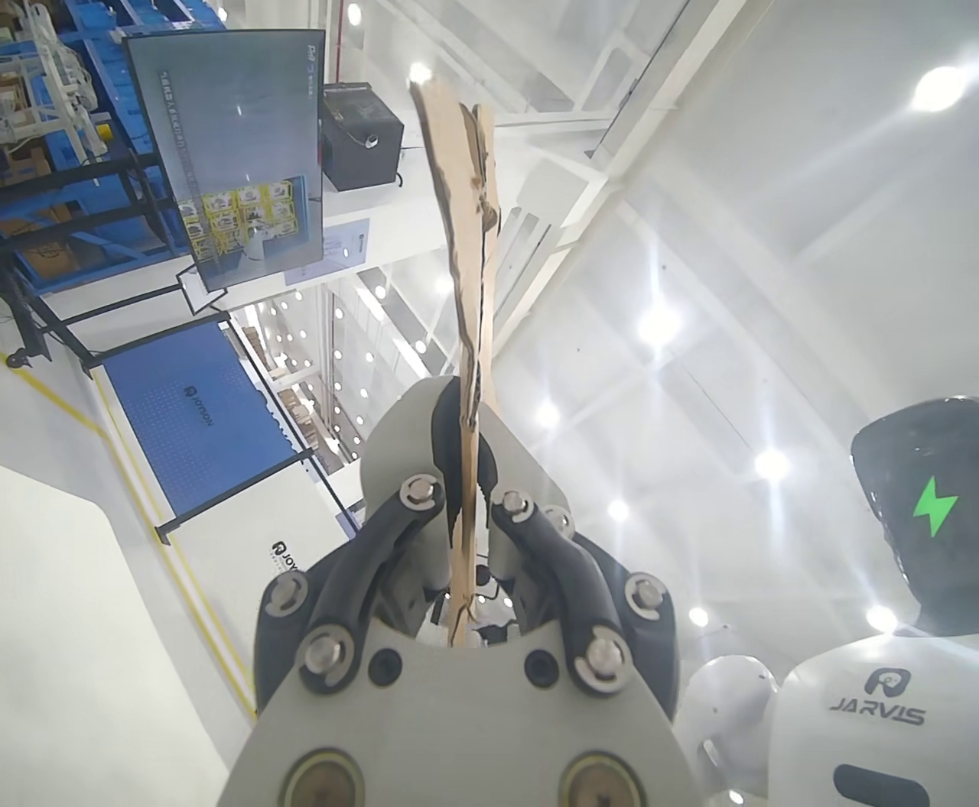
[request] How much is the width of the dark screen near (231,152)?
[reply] 0.77 metres.
